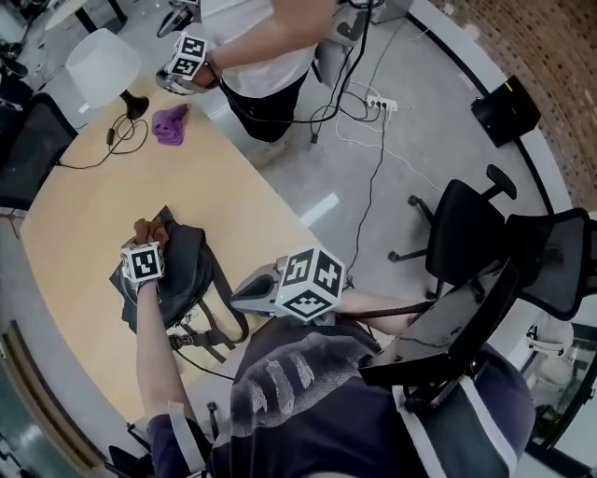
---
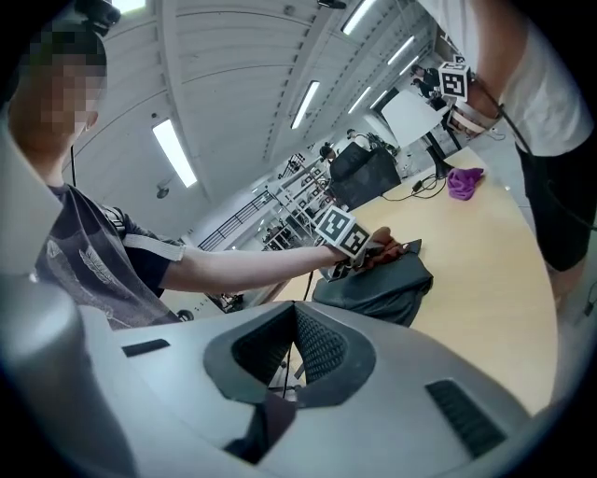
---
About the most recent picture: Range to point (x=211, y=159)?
2.22 metres
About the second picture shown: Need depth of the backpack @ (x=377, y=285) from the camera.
0.25 metres
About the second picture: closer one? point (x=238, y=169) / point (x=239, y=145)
point (x=239, y=145)
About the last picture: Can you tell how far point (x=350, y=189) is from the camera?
1.08 metres
